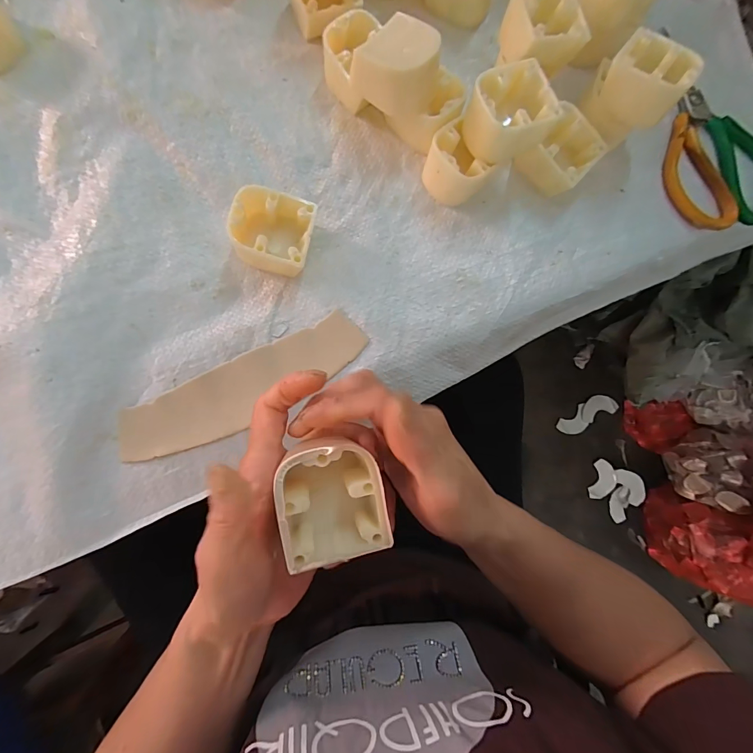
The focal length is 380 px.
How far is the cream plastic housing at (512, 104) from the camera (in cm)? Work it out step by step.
Edges: (462, 138), (553, 90)
Real span ≈ 7.5 cm
Span in pixels = sqrt((553 - 462)^2 + (138 - 90)^2) = 103 px
Distance from the camera = focal length * real span / span in pixels = 380 * 7.5 / 103 = 27.7 cm
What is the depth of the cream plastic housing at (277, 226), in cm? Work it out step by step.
Edges: (227, 219), (310, 241)
Real span ≈ 6.3 cm
Span in pixels = sqrt((310 - 227)^2 + (241 - 219)^2) = 86 px
Distance from the camera = focal length * real span / span in pixels = 380 * 6.3 / 86 = 27.8 cm
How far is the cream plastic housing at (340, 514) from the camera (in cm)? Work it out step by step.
Edges: (314, 439), (339, 564)
Real span ≈ 6.4 cm
Span in pixels = sqrt((339 - 314)^2 + (564 - 439)^2) = 127 px
Distance from the camera = focal length * real span / span in pixels = 380 * 6.4 / 127 = 19.1 cm
